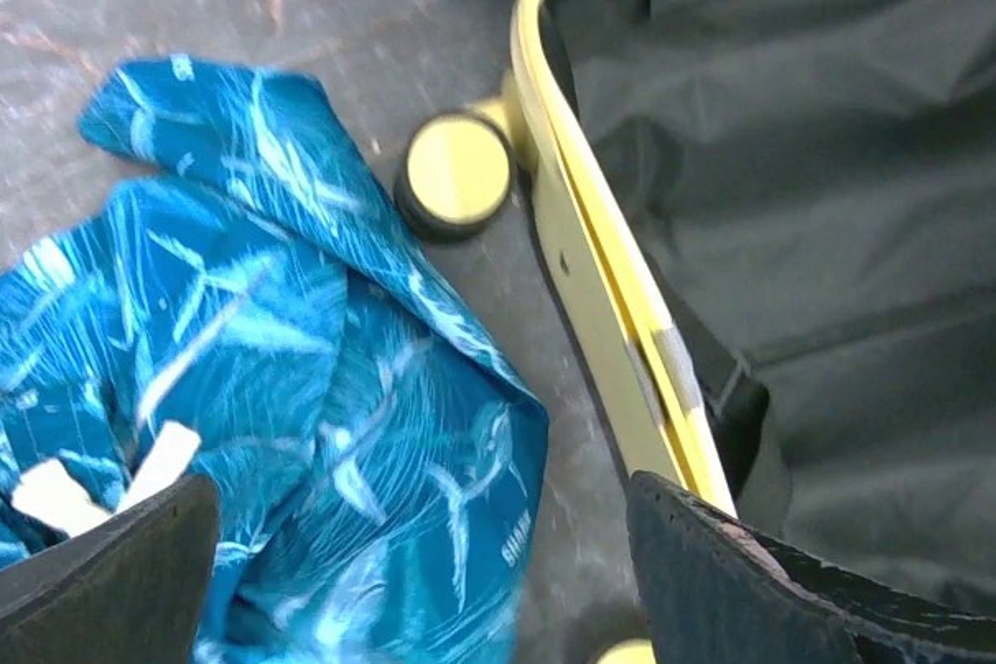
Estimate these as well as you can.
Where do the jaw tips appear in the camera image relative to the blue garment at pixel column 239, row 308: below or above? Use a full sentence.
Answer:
The jaw tips appear below the blue garment at pixel column 239, row 308 in the camera image.
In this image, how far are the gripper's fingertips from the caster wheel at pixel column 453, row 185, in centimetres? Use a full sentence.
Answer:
The caster wheel at pixel column 453, row 185 lies roughly 20.9 centimetres from the fingertips.
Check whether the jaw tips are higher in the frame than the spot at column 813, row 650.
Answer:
Yes.
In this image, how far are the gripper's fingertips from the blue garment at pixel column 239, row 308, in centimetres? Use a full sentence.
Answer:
The blue garment at pixel column 239, row 308 lies roughly 18.9 centimetres from the fingertips.
